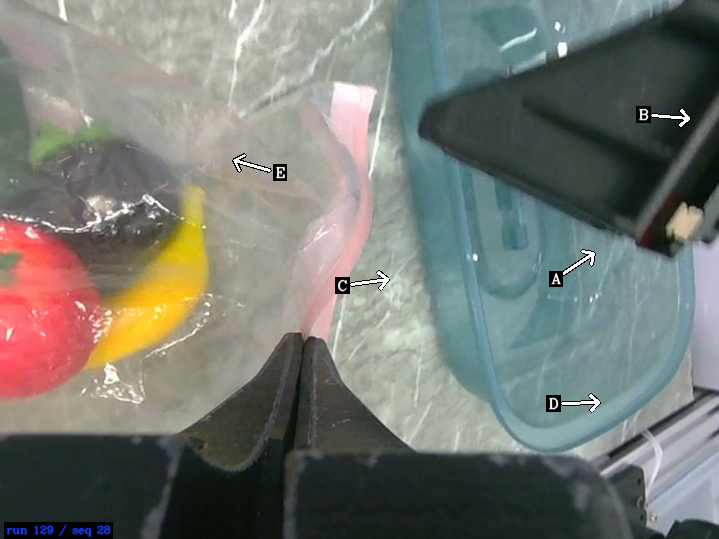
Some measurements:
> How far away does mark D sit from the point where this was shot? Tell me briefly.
Approximately 15.6 inches.
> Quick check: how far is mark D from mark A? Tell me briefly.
6.6 inches
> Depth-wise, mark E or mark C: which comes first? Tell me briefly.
The nearer one is mark E.
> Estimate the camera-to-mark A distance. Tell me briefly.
Its depth is about 20.2 inches.
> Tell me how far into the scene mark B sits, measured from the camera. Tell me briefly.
It's about 6.3 inches away.
